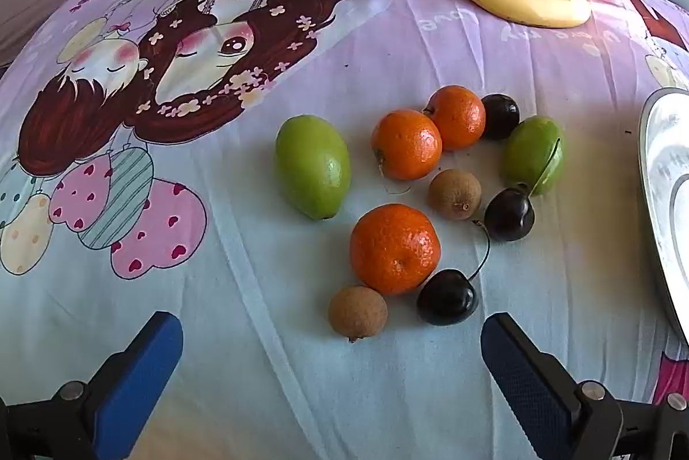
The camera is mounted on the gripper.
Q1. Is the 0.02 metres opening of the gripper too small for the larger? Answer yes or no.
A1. Yes.

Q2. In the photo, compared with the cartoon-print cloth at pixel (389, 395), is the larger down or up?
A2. Up.

